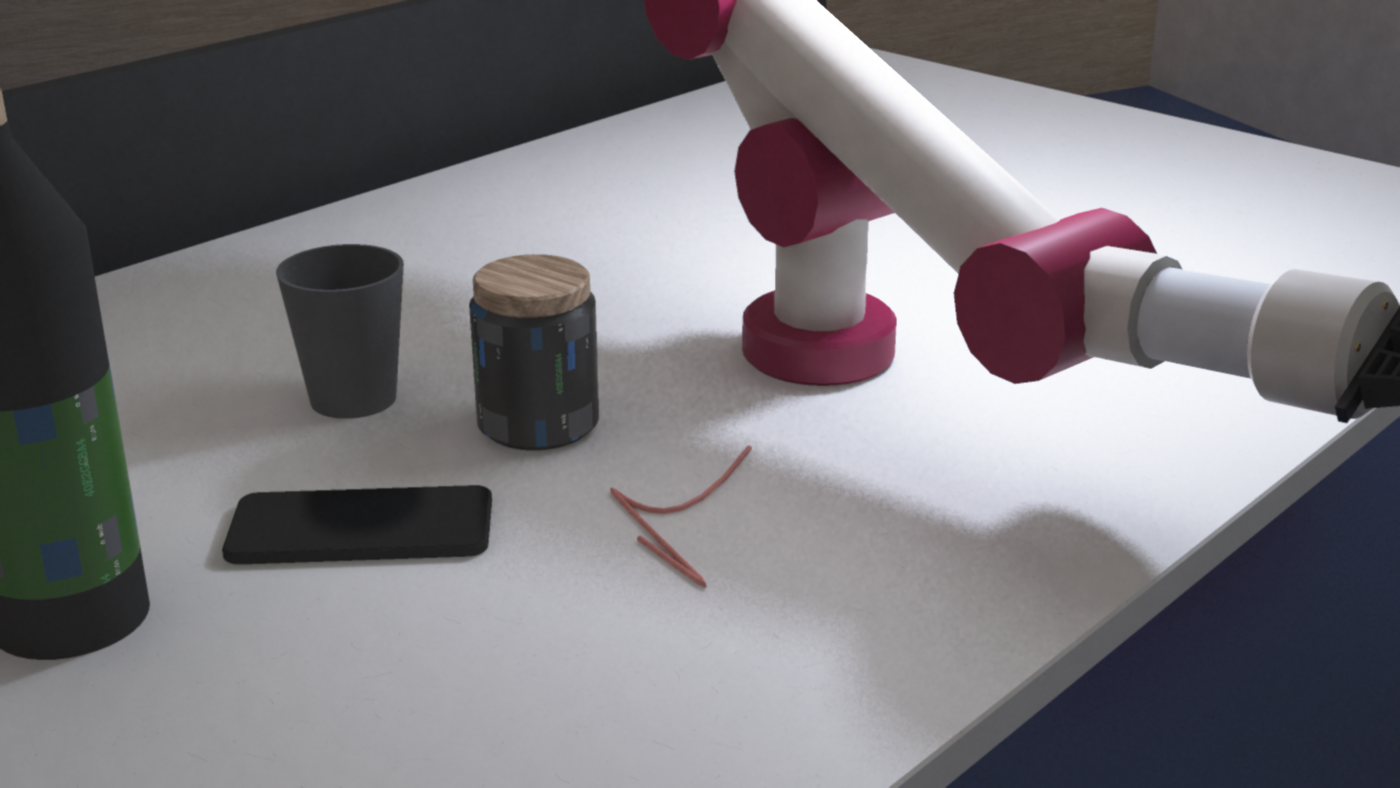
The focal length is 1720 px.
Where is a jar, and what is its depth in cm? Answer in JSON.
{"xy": [534, 351], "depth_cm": 113.5}
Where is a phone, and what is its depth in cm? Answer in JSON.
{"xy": [359, 525], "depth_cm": 107.0}
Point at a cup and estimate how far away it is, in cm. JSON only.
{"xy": [345, 325], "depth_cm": 117.6}
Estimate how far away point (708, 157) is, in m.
1.732
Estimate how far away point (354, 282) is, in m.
1.244
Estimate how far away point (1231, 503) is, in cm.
111.0
